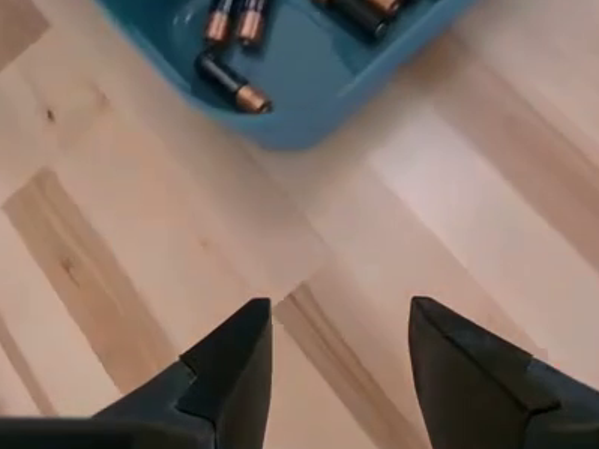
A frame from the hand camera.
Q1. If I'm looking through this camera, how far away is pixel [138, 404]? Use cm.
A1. Approximately 6.1 cm.

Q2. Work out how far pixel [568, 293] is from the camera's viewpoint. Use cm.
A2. I'd estimate 22.5 cm.

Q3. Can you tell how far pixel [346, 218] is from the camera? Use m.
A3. I'd estimate 0.250 m.

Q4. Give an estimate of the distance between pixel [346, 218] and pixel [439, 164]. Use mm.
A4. About 54 mm, straight-line.

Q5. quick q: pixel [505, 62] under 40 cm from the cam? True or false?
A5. true

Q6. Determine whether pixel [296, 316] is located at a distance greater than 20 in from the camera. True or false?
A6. false

